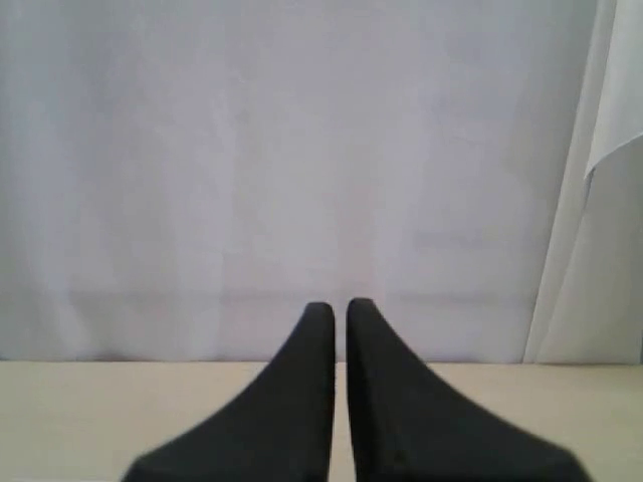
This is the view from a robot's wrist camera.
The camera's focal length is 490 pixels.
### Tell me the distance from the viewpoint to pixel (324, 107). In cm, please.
68.3 centimetres

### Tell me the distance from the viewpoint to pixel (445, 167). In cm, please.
71.0 centimetres

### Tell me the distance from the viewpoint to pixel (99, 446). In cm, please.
57.4 centimetres

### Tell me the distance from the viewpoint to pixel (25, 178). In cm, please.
69.9 centimetres

